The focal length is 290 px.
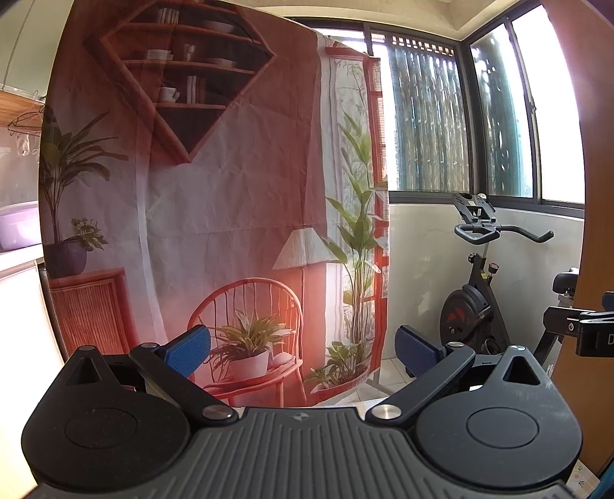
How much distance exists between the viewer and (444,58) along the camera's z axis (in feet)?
4.96

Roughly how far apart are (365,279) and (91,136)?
1064 mm

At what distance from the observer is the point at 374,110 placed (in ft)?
3.50

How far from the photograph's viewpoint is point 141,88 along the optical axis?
0.54 metres

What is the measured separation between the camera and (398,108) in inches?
63.68

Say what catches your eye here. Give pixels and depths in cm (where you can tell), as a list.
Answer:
- printed backdrop (230, 192): 74.3 cm
- window (461, 115)

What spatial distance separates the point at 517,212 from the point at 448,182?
585mm

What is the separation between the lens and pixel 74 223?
49.7cm

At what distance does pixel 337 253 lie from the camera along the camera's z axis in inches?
40.35

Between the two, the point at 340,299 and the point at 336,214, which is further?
the point at 340,299

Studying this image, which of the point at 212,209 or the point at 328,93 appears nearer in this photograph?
the point at 212,209

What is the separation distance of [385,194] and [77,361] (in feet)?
3.98

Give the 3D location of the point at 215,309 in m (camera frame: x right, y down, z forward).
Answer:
(-0.239, 0.135, 0.762)

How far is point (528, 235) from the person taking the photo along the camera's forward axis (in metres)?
1.07

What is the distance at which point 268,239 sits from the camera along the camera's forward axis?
835mm

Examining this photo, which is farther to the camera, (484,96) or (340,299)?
(484,96)

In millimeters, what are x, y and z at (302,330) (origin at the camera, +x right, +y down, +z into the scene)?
(1, 241, 980)

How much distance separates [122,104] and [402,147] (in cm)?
160.6
